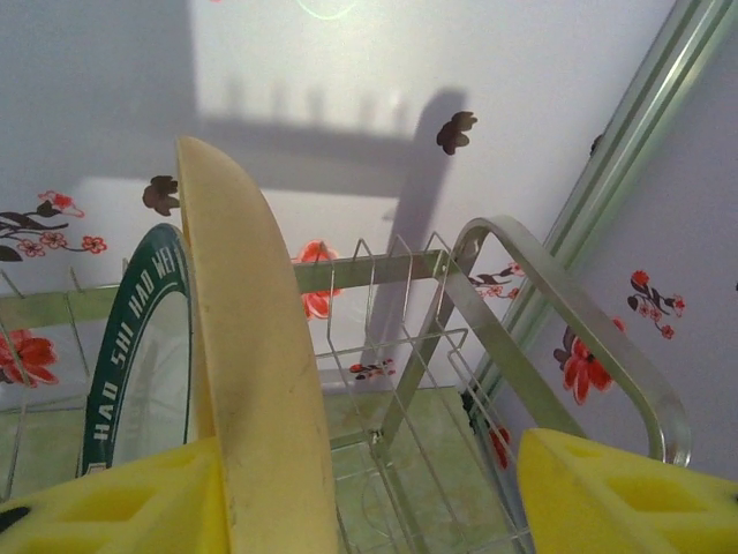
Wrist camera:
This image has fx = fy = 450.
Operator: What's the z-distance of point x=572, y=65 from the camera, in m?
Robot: 0.382m
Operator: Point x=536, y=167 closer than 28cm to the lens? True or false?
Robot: false
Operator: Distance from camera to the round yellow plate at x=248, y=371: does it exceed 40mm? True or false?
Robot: true
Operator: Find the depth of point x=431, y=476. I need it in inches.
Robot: 23.0in
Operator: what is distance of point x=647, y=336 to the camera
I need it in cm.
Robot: 42.7cm
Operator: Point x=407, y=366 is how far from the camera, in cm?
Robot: 46.4cm
